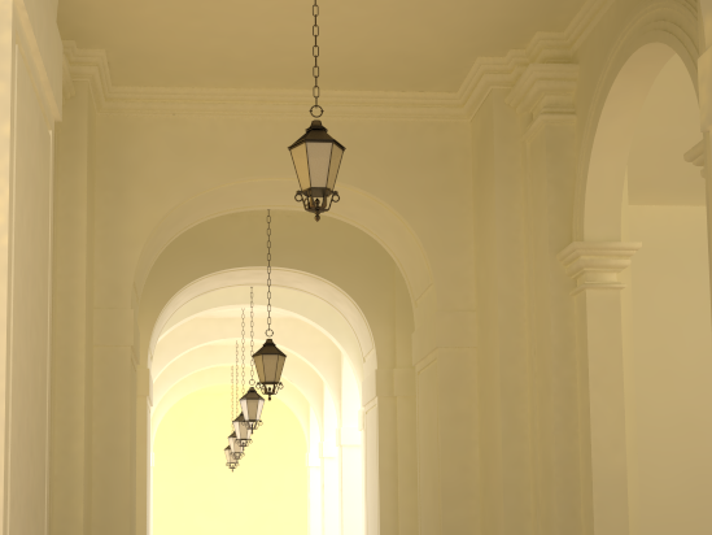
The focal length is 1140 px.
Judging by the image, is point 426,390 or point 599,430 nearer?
point 599,430

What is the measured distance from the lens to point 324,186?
9.87 metres

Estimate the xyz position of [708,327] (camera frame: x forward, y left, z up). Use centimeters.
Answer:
(1882, -565, -100)

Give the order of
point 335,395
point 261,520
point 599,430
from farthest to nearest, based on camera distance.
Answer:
point 261,520 > point 335,395 > point 599,430

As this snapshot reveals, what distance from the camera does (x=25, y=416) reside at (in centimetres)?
491

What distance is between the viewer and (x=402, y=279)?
716 inches

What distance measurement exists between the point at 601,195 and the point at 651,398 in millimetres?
7612

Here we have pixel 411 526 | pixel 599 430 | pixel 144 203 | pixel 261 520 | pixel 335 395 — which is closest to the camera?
pixel 599 430

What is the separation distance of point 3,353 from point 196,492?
35.2m

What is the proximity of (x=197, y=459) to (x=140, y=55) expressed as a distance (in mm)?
27843

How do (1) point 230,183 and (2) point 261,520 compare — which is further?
(2) point 261,520

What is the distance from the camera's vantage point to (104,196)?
525 inches

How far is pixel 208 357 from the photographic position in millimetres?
30490

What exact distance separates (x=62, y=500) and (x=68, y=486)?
6.2 inches

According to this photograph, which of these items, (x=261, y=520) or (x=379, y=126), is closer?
(x=379, y=126)

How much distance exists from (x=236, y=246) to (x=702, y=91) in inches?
473

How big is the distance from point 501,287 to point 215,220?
21.9 ft

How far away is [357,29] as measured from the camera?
40.3 feet

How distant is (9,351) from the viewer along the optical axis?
4.53m

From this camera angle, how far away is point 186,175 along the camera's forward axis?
44.4ft

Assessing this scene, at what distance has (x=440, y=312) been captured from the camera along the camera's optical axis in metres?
13.5

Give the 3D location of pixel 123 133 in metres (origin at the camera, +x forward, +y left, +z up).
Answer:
(13.56, 2.74, 1.57)

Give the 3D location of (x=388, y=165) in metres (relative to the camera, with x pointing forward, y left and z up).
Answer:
(13.91, -0.37, 1.19)
